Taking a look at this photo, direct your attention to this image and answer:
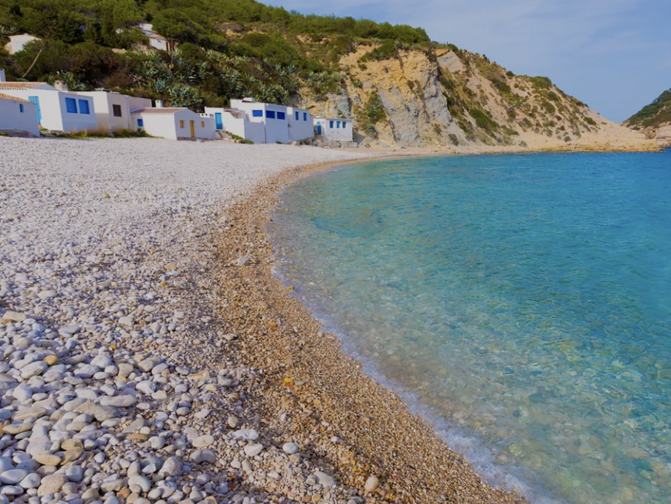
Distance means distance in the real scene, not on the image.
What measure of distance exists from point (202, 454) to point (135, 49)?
2243 inches

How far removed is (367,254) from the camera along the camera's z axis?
11868 millimetres

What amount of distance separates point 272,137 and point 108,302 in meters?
42.7

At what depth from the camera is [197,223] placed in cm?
1325

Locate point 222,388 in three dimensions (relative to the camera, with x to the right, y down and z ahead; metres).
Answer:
(-1.12, 1.42, 5.43)

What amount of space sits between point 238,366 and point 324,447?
71.7 inches

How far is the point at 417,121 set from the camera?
6026 cm

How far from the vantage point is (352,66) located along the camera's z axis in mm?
62504

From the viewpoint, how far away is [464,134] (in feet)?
210

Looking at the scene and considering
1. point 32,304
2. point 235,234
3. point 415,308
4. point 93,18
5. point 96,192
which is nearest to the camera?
point 32,304

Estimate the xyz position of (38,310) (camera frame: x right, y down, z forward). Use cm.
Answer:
(-352, 70, 676)

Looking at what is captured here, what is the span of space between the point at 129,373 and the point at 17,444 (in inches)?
53.3

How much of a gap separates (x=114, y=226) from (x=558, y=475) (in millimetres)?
10375

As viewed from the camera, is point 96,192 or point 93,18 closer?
point 96,192

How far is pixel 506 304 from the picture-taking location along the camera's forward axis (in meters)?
8.60

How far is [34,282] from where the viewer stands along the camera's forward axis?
774cm

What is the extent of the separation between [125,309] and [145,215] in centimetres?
672

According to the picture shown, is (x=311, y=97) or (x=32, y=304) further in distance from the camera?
(x=311, y=97)

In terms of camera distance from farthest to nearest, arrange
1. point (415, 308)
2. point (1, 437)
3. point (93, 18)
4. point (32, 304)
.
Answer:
point (93, 18) > point (415, 308) > point (32, 304) > point (1, 437)

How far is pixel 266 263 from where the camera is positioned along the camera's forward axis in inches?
421

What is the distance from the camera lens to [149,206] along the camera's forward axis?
1459 centimetres

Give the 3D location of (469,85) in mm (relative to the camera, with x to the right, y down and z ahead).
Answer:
(21110, -26170, 72353)

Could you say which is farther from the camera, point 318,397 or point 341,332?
point 341,332
